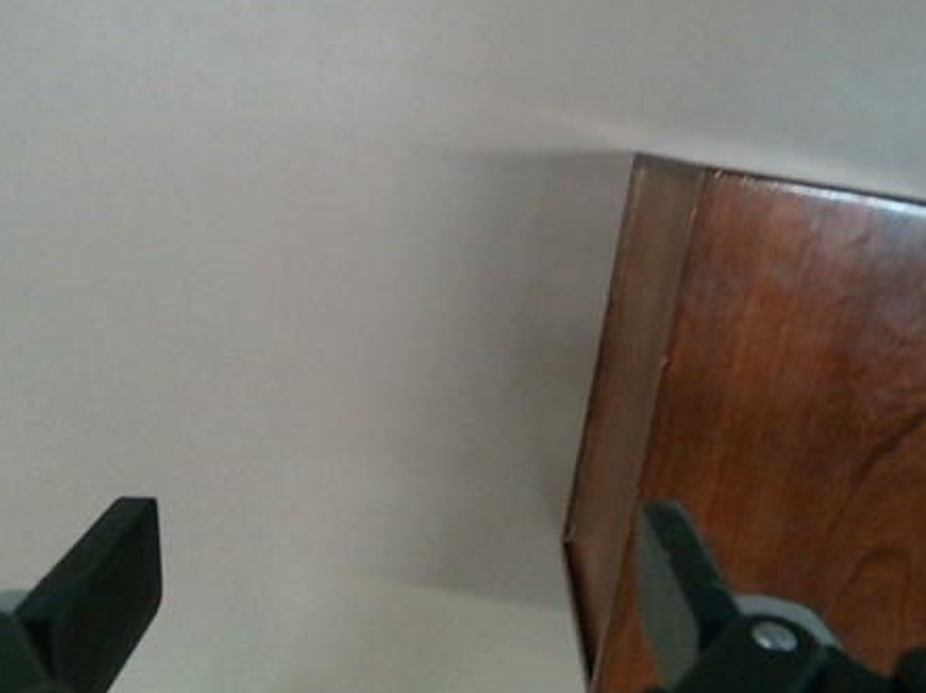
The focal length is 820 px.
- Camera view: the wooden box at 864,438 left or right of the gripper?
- right
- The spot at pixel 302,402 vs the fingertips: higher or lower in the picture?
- higher
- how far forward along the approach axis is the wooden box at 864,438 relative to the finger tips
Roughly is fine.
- 30cm
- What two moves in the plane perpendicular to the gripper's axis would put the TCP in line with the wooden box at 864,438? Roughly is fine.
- right 25cm / down 8cm
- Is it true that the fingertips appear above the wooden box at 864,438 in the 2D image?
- no
